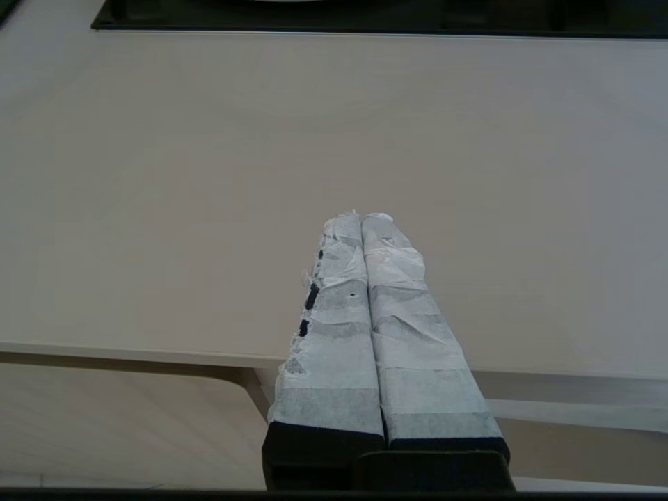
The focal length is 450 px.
Could you estimate how far the spot at (x=279, y=147) is from the camera?
a: 14.7 centimeters b: 141.3 centimeters c: 66.4 centimeters d: 31.2 centimeters
d
depth check: the spot at (x=65, y=201) vs the spot at (x=259, y=346), which is farther
a: the spot at (x=65, y=201) b: the spot at (x=259, y=346)
a
What is the distance between the camera and the spot at (x=279, y=297)?
a: 13.1 centimeters b: 25.1 centimeters
b
Can you tell how far the spot at (x=45, y=226) is from the camera?
a: 16.3 centimeters b: 27.9 centimeters
b
